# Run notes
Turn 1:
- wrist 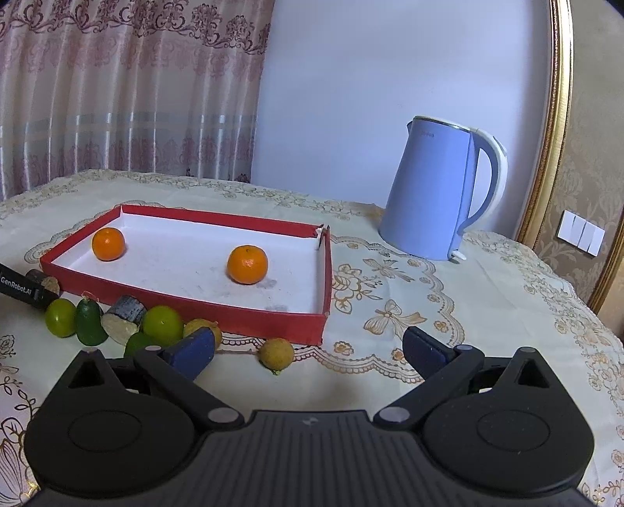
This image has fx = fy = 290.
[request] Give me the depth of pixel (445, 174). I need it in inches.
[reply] 15.9
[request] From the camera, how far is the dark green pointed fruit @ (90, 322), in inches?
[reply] 7.0
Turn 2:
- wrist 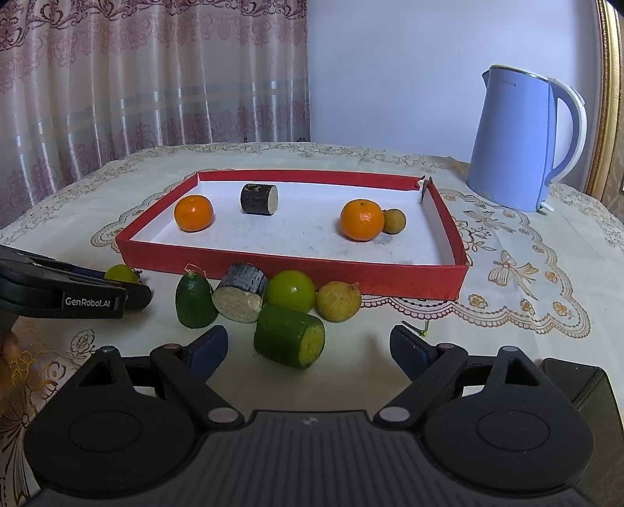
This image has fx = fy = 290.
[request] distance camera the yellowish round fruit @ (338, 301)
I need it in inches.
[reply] 7.4
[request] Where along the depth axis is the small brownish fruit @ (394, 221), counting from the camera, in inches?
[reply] 11.1
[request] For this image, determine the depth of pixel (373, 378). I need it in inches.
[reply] 6.3
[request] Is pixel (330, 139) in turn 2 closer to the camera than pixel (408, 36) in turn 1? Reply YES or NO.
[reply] NO
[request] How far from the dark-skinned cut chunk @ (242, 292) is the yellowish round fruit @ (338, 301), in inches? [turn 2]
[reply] 2.5
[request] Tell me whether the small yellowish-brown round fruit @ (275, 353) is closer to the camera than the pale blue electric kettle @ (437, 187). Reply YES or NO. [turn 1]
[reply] YES
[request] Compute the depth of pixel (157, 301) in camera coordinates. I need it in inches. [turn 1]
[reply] 8.4
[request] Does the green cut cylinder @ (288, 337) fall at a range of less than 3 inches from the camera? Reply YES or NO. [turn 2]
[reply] NO
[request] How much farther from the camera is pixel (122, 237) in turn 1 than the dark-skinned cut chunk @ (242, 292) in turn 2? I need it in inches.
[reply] 4.5
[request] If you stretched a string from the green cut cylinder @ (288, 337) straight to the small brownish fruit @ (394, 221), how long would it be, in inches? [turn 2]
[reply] 7.0
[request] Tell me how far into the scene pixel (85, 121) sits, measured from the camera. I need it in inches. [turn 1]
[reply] 27.8
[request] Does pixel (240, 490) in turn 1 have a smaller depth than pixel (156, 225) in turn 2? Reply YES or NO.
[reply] YES
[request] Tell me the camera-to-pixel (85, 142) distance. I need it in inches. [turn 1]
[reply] 29.1
